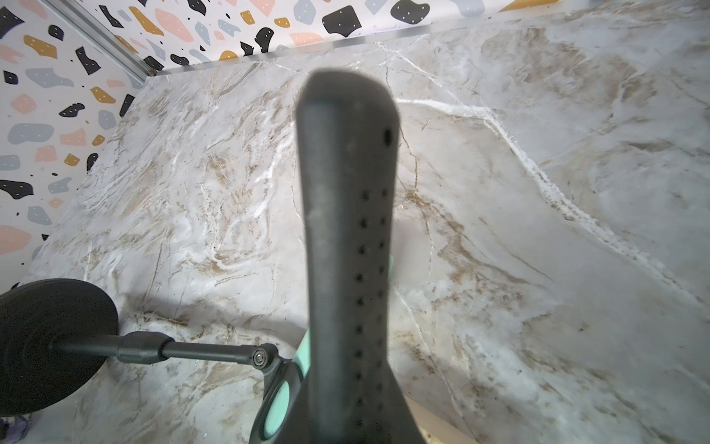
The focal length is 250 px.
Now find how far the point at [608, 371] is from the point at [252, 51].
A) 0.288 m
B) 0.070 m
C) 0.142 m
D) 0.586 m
D
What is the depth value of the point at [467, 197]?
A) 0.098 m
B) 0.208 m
B
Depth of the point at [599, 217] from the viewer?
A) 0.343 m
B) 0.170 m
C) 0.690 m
B
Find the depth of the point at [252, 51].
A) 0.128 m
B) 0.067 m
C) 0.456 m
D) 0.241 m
C
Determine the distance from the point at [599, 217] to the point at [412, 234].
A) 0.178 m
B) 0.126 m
B
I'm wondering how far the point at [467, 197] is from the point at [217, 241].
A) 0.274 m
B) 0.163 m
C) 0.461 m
A
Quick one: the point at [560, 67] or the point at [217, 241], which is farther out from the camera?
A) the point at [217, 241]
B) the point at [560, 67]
A
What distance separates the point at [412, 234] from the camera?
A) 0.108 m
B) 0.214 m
B
